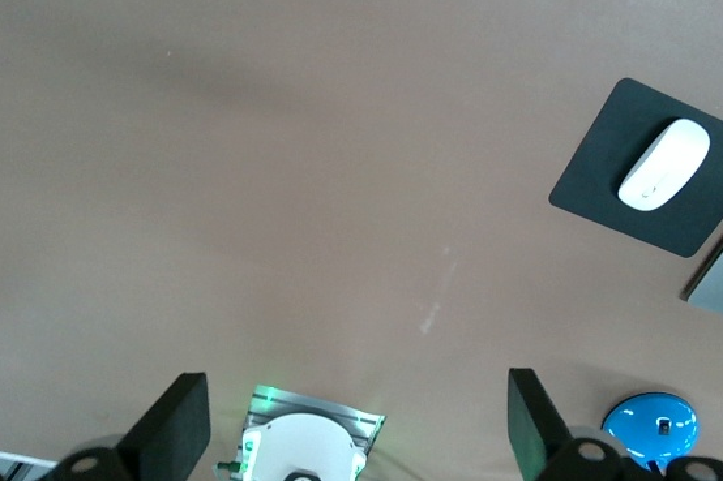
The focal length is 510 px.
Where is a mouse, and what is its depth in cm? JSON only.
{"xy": [668, 163], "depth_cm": 54.0}
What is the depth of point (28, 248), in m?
0.620
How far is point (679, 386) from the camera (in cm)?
71.4
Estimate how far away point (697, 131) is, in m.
0.533
